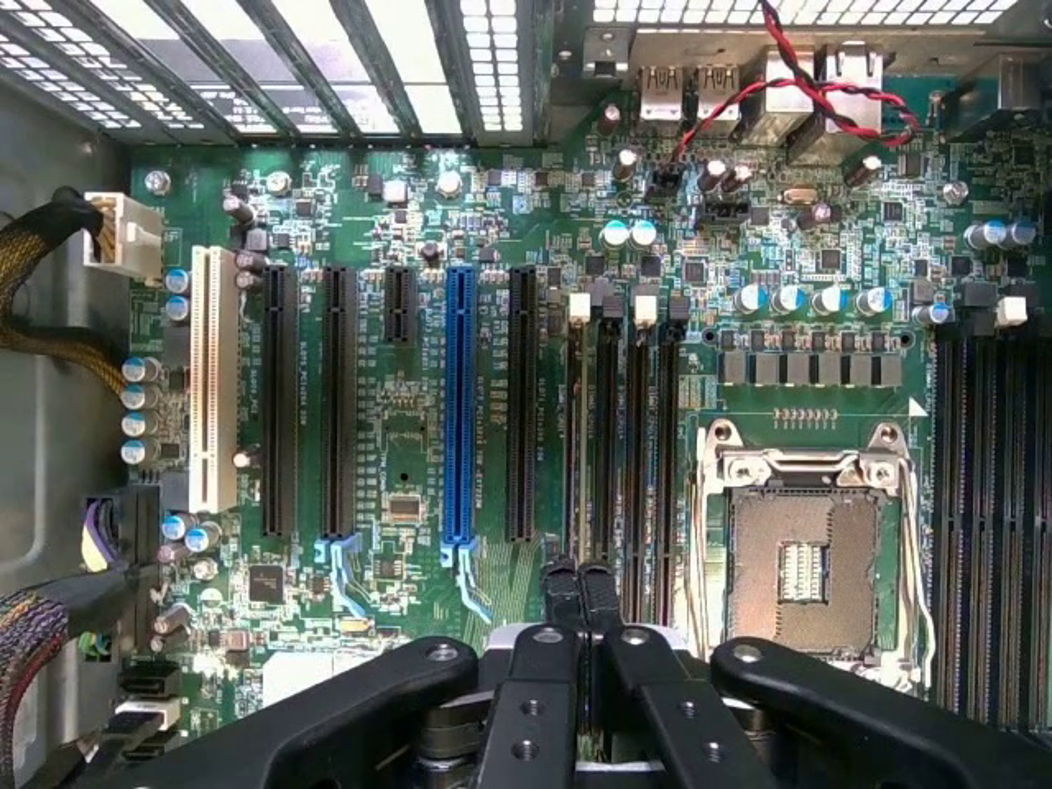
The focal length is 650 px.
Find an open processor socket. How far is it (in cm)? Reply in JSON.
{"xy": [807, 559], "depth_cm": 21.6}
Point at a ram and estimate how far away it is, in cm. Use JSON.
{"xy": [579, 444], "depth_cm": 21.6}
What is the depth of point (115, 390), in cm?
21.8
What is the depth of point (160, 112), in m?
0.195
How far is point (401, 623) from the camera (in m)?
0.221
